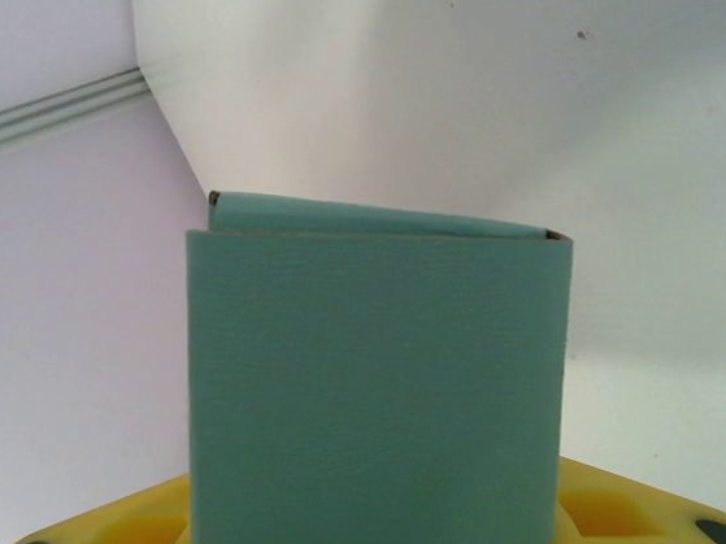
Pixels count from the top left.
Say which is more distant from the camera: the spot at pixel x=699, y=221 or the card at x=374, y=408. -> the spot at pixel x=699, y=221
What is the distance between the camera and the spot at pixel x=637, y=100? (in m) No need to be exact. -> Roughly 0.15 metres.
From the camera's viewpoint, is the spot at pixel x=653, y=205 closer in than the spot at pixel x=101, y=456? -> Yes.
Say the depth of the spot at pixel x=68, y=351. (in m) No need to be exact. -> Roughly 0.67 metres.
